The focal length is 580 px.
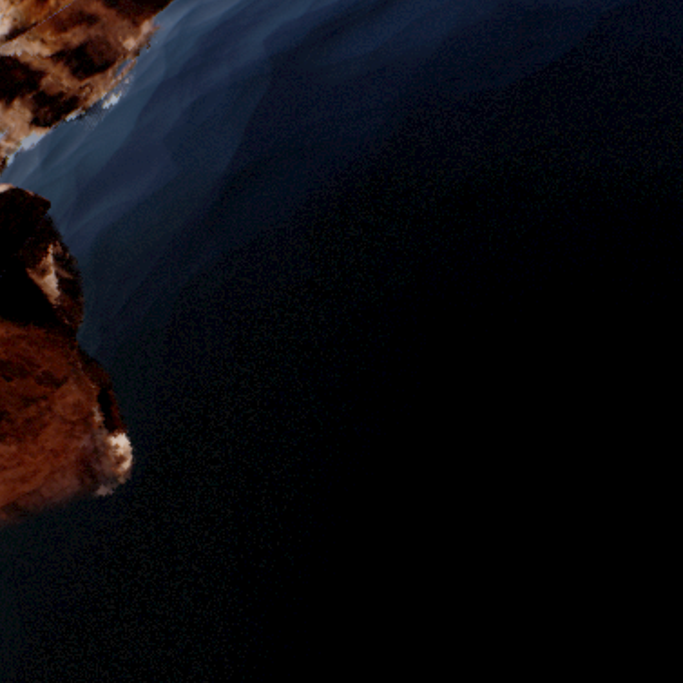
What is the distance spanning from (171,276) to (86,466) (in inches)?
201

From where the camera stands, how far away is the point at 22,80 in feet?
99.8

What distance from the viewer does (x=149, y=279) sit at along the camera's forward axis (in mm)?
14402

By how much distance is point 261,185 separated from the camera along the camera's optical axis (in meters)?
14.9

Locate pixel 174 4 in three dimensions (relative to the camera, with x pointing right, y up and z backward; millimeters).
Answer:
(-7852, 15568, -26690)

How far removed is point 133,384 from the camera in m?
12.3

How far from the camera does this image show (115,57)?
2594 centimetres

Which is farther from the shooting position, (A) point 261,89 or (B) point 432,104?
(A) point 261,89

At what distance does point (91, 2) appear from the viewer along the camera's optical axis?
111 ft

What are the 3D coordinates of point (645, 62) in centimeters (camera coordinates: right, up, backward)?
(575, 534, -1206)

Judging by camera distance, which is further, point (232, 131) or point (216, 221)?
point (232, 131)

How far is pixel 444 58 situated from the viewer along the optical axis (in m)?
14.9

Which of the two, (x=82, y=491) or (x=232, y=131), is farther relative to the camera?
(x=232, y=131)

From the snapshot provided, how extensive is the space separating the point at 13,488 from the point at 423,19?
52.2 ft

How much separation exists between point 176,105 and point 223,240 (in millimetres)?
8707

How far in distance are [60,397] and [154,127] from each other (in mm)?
11003

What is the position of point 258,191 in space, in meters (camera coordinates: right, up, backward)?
(-2.21, 3.83, -14.82)

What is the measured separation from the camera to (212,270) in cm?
1356

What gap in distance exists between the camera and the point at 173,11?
26.2m

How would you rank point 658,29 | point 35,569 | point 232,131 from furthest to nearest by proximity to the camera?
1. point 232,131
2. point 658,29
3. point 35,569

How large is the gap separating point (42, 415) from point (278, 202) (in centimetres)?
758

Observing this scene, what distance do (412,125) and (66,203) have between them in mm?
12227

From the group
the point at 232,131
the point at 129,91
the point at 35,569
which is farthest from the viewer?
the point at 129,91
